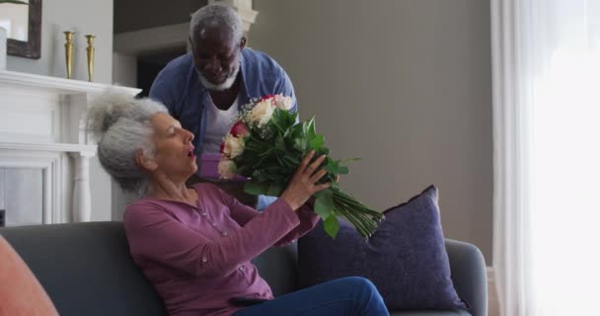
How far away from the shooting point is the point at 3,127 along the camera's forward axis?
12.6 ft

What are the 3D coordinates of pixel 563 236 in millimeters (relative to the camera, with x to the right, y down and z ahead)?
(1426, 424, 3771)

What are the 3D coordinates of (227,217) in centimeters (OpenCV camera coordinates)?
(-21, 17, 204)

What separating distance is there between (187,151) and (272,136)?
258mm

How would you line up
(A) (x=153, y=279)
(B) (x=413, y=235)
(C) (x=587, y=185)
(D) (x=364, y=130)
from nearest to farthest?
1. (A) (x=153, y=279)
2. (B) (x=413, y=235)
3. (C) (x=587, y=185)
4. (D) (x=364, y=130)

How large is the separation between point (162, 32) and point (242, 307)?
472 centimetres

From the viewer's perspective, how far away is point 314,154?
6.03ft

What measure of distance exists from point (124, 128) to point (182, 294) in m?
0.47

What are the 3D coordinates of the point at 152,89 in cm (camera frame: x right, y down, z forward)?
(-55, -25, 258)

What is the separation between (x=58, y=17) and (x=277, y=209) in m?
3.13

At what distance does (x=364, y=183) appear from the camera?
4539mm

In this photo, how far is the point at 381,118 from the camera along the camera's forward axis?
14.7ft

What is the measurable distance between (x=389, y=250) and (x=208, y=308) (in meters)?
0.93

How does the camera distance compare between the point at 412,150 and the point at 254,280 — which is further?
the point at 412,150

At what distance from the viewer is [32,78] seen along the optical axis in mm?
3848

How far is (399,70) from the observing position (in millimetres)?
4426

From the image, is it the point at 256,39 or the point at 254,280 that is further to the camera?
the point at 256,39

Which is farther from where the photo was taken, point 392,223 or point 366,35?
point 366,35

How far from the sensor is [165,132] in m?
1.93

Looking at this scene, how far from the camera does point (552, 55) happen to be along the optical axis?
385 centimetres

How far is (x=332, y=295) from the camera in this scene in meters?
1.77

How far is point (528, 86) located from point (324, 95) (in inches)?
54.2

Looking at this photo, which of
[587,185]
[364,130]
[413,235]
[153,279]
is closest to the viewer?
[153,279]
